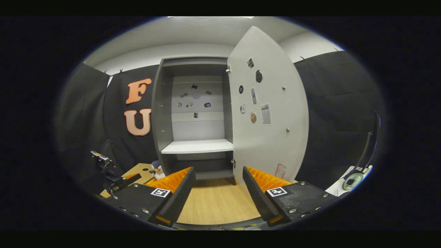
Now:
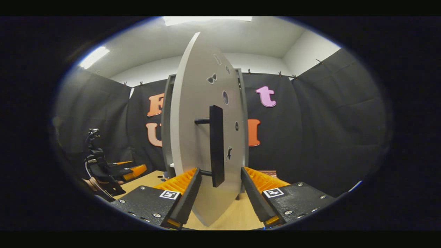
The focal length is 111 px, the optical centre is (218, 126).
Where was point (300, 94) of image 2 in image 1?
hidden
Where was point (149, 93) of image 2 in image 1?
[129, 80]
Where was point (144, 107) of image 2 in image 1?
[122, 94]
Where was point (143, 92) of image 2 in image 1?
[122, 79]
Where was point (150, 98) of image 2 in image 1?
[129, 85]
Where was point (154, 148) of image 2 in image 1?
[134, 138]
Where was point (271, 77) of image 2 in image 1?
hidden
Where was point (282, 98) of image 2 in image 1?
hidden
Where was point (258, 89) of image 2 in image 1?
hidden
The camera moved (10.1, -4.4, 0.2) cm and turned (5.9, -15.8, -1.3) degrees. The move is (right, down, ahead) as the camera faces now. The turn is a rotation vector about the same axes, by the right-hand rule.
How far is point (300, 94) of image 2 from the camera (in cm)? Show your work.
Same point in image 1: hidden, so can't triangulate
Depth by eye ≈ 87.6 cm
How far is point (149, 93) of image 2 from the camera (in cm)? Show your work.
Same point in image 1: (129, 80)
Lens distortion: too large to triangulate
Depth by eye ≈ 89.0 cm
